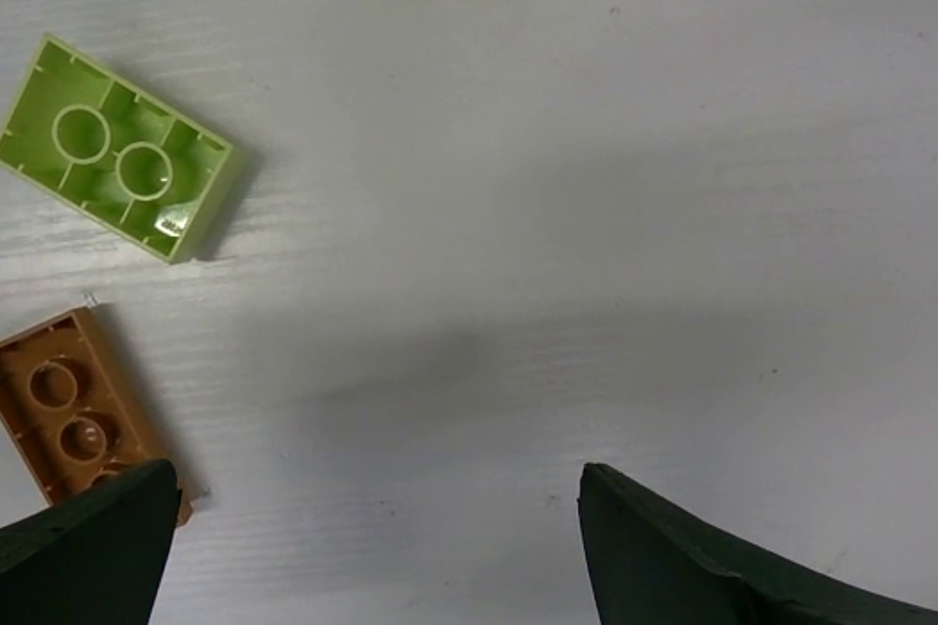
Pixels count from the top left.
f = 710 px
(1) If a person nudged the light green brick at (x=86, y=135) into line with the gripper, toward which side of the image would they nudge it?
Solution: right
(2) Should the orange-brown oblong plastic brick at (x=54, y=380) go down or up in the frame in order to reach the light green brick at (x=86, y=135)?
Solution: up
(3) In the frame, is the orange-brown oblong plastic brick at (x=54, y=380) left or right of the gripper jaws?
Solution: left
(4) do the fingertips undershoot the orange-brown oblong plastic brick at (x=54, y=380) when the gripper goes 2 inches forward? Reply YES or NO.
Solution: NO
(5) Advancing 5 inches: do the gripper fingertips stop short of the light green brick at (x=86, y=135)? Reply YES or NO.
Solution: NO
